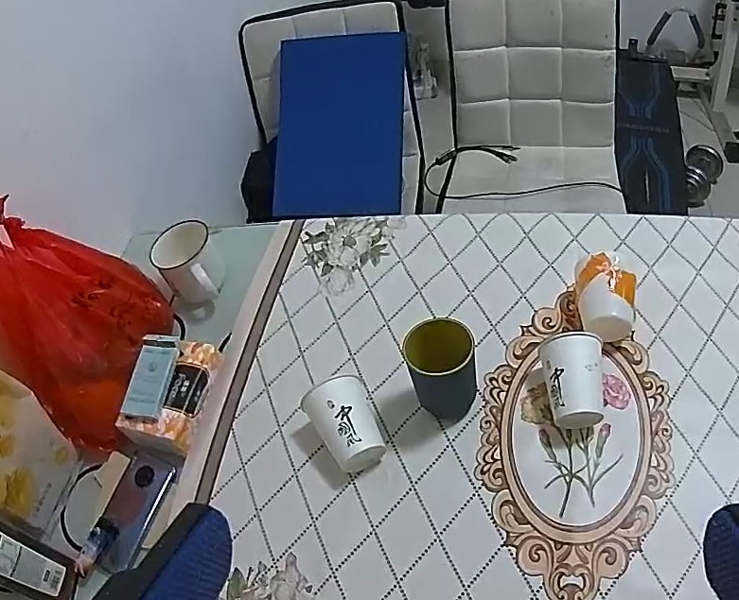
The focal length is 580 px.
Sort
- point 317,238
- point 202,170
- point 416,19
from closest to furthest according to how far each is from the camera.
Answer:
point 317,238
point 202,170
point 416,19

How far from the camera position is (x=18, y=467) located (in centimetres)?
57.6

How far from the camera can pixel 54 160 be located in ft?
2.447

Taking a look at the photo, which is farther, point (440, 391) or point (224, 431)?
point (224, 431)

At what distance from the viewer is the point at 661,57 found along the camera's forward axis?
1.942m

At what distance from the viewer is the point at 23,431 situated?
58.5 cm

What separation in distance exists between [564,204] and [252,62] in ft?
2.641

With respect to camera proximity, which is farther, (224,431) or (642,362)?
(224,431)

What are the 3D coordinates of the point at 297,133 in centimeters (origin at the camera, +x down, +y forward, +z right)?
(-37.1, 126.0, -16.8)

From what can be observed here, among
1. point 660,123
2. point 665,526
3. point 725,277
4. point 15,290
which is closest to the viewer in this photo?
point 665,526

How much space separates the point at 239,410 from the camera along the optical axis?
2.231 ft

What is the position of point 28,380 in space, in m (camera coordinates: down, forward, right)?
(0.091, 0.633, -0.432)

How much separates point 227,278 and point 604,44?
0.946m

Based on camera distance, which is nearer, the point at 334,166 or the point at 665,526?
the point at 665,526

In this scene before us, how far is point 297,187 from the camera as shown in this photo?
4.139 ft

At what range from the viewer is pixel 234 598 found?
0.532m

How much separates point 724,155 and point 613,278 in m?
1.665

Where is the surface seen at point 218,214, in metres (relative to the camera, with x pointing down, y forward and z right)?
(-0.190, 1.259, -0.341)

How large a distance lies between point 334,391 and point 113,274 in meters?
0.337

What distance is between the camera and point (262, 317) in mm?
767

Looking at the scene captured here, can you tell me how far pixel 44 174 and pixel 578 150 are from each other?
3.761 ft

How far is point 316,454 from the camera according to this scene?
24.46 inches

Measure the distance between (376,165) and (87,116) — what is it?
2.052ft
